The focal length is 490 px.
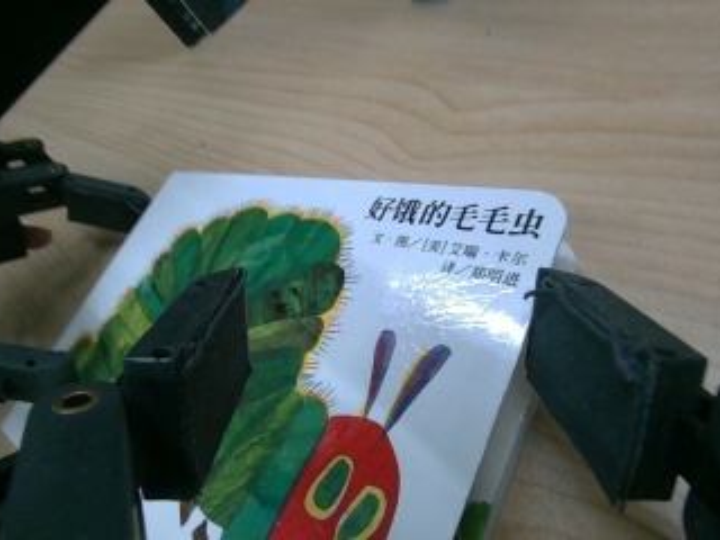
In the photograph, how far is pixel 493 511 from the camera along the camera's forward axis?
0.109m

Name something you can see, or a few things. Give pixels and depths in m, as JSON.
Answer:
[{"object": "caterpillar book", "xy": [345, 338], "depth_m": 0.113}]

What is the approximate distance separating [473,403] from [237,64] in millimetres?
264

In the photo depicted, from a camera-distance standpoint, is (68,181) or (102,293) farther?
(68,181)

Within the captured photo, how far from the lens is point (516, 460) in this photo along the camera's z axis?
0.116 m

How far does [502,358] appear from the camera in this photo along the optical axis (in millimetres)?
92

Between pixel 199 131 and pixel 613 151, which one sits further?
pixel 199 131

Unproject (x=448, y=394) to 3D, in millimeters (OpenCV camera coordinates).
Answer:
(17, 24, 93)

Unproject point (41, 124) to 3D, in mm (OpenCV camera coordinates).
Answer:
(-260, -119, 390)

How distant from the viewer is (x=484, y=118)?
0.180m

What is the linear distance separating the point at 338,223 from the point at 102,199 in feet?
0.458

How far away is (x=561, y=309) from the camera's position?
3.24 inches

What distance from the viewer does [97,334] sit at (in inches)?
7.48

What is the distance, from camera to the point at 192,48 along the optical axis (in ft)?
1.084

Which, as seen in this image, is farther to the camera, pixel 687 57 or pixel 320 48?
pixel 320 48

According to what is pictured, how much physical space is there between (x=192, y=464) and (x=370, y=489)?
48mm

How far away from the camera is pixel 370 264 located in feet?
0.404

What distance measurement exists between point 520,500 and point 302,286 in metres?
0.081
